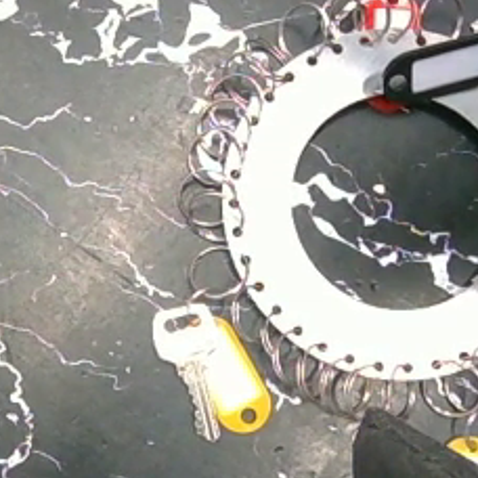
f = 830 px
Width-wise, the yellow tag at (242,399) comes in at 2.0 cm.
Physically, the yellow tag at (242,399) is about 4.6 cm in length.
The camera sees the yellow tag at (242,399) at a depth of 32.0 cm.
